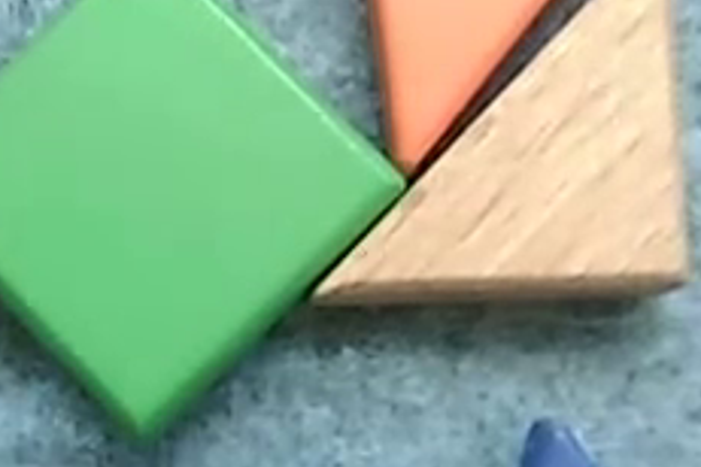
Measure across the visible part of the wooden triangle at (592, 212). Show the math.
True size ≈ 2.4 cm
Edge pixels: (485, 111), (670, 286)
Apparent size = √((670 - 485)² + (286 - 111)²) = 255 px
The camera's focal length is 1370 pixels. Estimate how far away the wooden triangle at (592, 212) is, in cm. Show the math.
Distance = focal length × true size / apparent size = 1370 × 2.4 / 255 = 12.9 cm
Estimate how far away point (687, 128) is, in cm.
13.6
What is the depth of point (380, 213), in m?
0.128
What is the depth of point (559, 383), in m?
0.135
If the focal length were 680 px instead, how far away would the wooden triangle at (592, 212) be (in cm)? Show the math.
Distance = focal length × true size / apparent size = 680 × 2.4 / 255 = 6.4 cm
